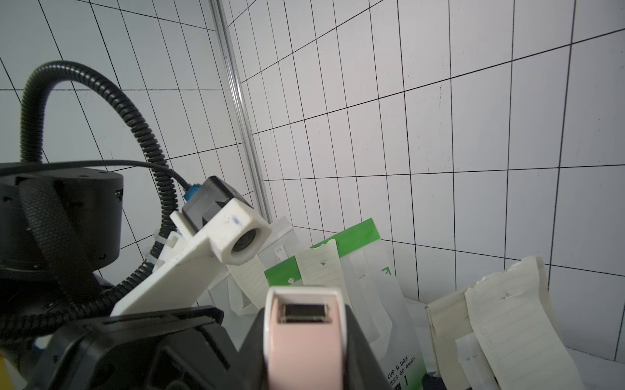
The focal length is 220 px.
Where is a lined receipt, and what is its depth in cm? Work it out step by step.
Location: (528, 358)
Opposite edges: (483, 351), (552, 325)
Size in the image = sqrt((552 - 483)^2 + (351 - 325)^2) = 74 px
True size: about 6.9 cm
Depth = focal length * true size / size in the image = 220 * 6.9 / 74 = 20.5 cm
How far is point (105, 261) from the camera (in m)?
0.15
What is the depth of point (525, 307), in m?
0.20
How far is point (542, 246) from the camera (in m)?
0.37
